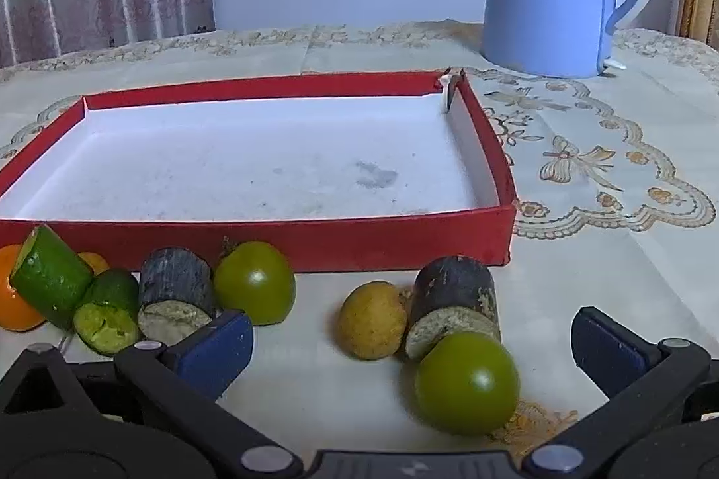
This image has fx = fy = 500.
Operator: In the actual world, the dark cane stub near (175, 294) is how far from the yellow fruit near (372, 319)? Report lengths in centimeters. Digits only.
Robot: 7.8
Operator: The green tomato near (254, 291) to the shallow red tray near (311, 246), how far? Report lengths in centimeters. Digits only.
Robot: 3.8
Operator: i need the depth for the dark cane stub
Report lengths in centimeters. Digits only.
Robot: 17.4
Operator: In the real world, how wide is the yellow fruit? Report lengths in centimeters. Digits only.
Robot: 2.7
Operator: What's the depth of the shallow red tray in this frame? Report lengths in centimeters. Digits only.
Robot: 22.2
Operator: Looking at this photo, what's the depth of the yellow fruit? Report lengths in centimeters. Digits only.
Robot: 18.3
